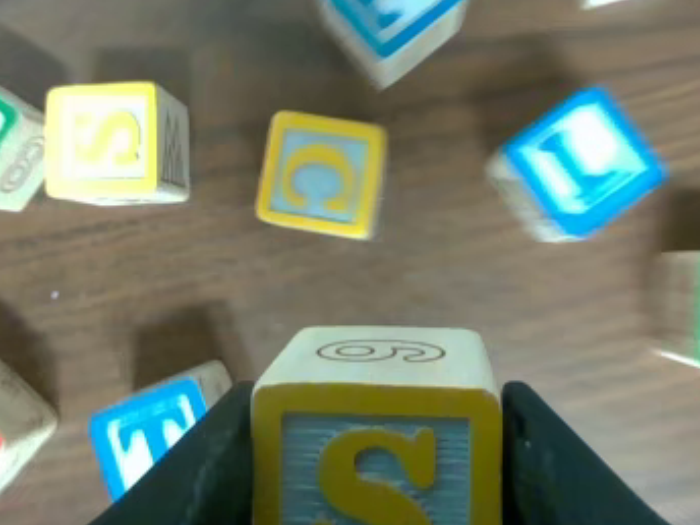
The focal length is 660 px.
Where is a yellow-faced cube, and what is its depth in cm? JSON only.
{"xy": [117, 123], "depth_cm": 17.7}
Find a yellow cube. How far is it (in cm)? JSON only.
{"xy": [324, 153], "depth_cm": 17.5}
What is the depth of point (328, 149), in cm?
17.5
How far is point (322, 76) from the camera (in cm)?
20.9
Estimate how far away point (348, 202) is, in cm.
17.4
